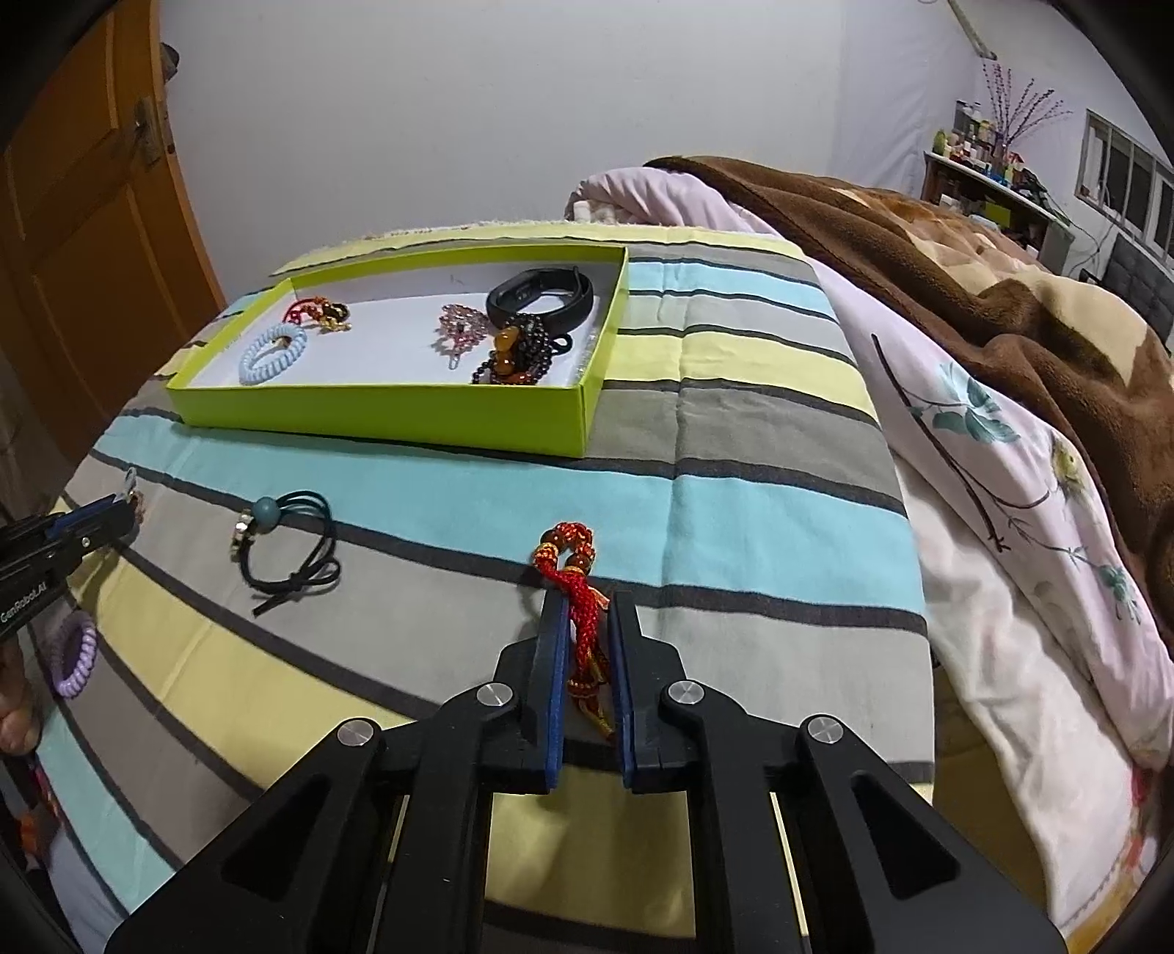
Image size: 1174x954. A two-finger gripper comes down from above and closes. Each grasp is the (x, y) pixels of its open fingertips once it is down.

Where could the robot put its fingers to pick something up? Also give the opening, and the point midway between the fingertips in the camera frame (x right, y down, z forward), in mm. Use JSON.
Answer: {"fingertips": [[306, 484], [319, 608]], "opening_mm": 64, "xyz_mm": [-106, 18, 151]}

